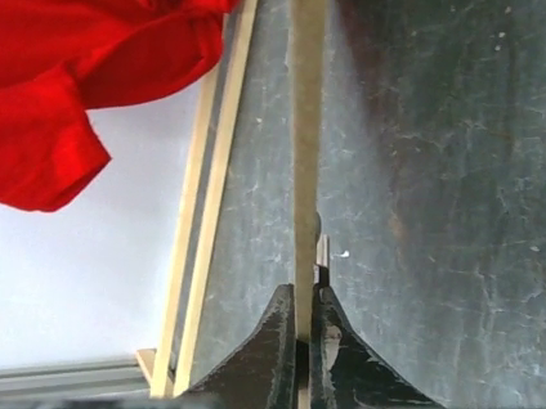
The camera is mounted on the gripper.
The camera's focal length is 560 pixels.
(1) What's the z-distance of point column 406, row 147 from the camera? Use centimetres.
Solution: 36.6 cm
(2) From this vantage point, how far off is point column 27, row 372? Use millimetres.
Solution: 688 mm
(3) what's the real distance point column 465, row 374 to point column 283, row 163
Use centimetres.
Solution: 25.1 cm
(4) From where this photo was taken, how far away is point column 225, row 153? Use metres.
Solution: 0.587 m
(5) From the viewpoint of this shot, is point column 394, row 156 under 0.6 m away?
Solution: yes
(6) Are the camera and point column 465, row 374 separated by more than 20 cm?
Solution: yes
